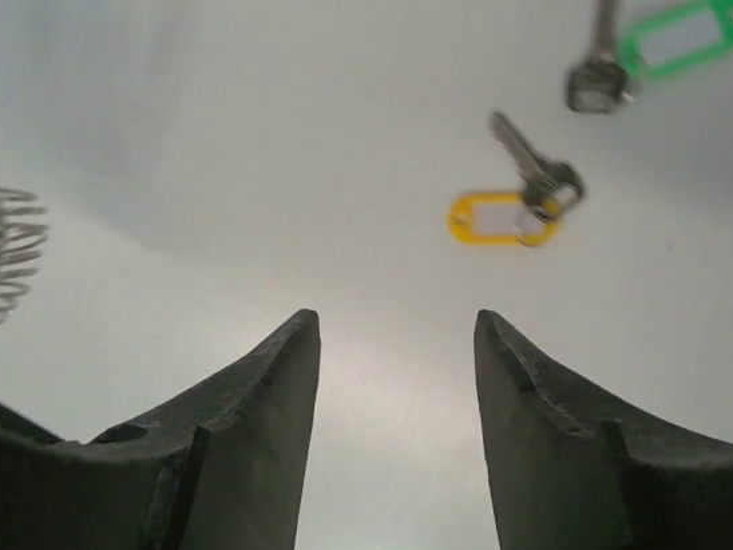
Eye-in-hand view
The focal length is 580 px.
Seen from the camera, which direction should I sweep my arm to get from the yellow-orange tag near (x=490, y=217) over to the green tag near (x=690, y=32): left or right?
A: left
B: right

B

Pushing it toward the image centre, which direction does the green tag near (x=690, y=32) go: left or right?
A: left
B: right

A

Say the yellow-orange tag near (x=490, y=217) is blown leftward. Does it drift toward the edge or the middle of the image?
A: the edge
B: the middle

B

